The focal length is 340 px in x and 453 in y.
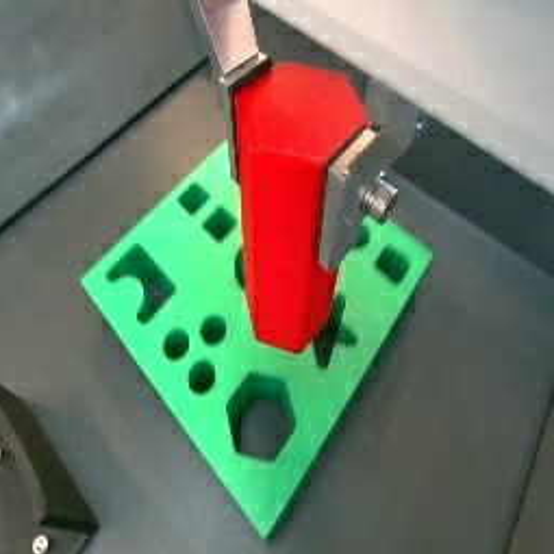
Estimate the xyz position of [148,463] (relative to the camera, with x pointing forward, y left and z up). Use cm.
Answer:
(28.6, 11.0, -12.0)

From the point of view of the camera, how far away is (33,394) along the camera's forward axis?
31.1 cm

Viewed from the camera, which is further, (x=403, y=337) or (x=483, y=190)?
(x=483, y=190)

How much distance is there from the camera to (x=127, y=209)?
407 millimetres

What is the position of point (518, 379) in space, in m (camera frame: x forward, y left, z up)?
(0.318, -0.225, -0.072)

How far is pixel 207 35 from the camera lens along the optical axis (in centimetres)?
12.0

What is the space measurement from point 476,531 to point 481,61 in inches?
11.60

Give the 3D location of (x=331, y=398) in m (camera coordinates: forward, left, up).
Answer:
(0.260, -0.042, -0.070)

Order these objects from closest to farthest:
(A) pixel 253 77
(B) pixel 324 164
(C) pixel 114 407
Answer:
(B) pixel 324 164 → (A) pixel 253 77 → (C) pixel 114 407

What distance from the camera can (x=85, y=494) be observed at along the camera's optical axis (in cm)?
27.6

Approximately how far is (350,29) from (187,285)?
248 mm

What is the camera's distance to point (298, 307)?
0.16 metres

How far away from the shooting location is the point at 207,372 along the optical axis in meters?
0.28

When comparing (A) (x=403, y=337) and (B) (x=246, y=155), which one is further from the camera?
(A) (x=403, y=337)

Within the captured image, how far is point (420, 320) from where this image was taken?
0.34 metres

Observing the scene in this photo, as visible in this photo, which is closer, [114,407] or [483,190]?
[114,407]

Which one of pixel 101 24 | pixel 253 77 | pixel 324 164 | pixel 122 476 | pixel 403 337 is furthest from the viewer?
pixel 101 24

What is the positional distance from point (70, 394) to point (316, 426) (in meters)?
0.23

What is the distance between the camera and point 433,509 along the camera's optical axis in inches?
10.72

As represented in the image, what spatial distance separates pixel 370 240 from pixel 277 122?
0.741 feet

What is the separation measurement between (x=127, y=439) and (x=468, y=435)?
29.9 cm

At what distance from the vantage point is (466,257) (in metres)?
0.38

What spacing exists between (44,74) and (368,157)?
0.48 m
